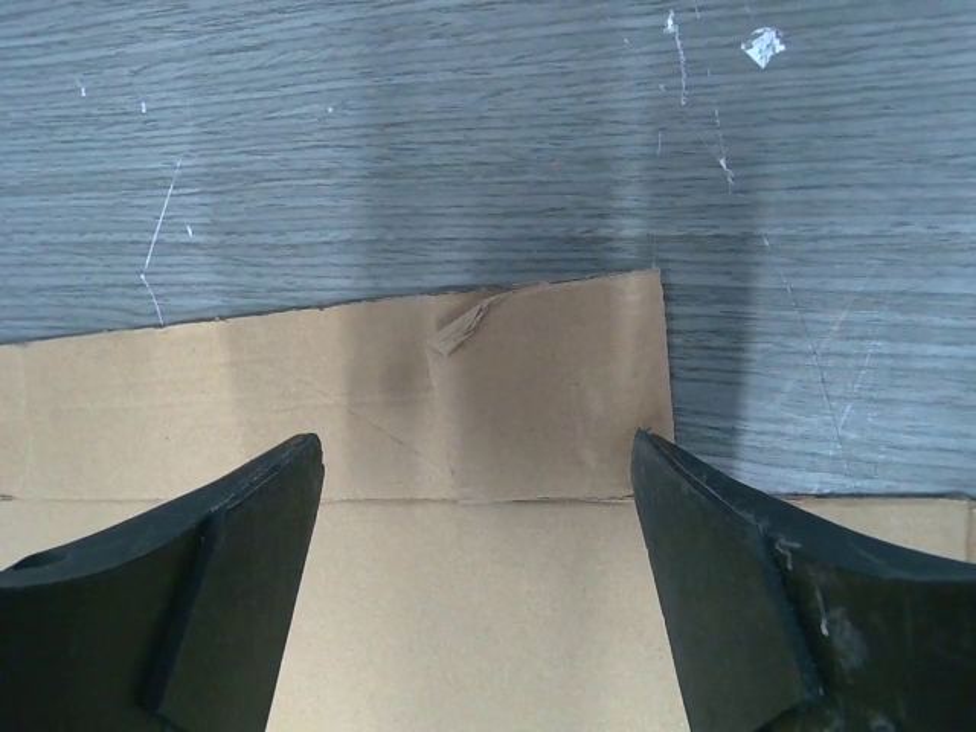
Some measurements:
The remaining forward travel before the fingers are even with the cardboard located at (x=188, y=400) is 0.032 metres.
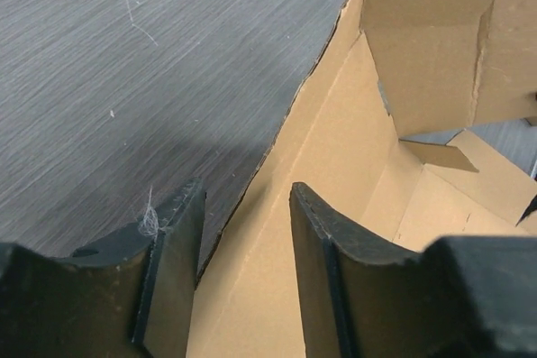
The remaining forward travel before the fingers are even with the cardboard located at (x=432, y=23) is 0.114 metres.
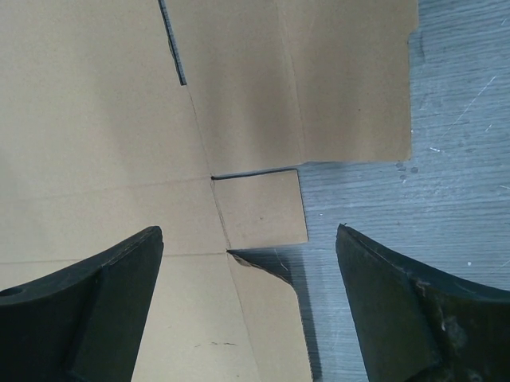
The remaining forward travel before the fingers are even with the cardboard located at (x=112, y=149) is 0.084 metres.
